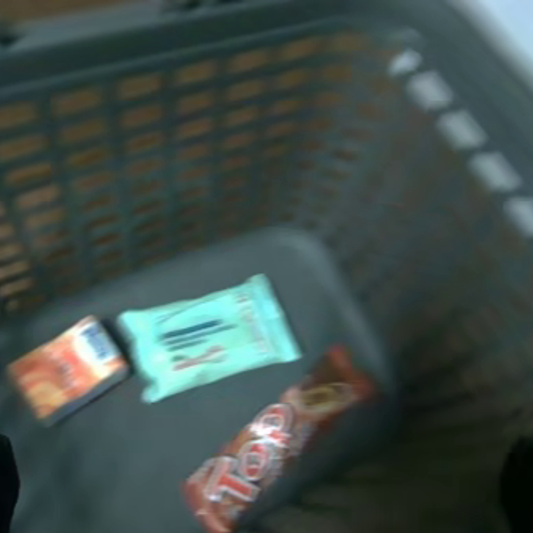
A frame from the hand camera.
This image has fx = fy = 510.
The sideways direction that takes the gripper toward the red snack pack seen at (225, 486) is left.
The correct sideways move for the gripper to avoid the green packet is to the right.
In image terms, the vertical direction the green packet must move to reach the red snack pack is down.
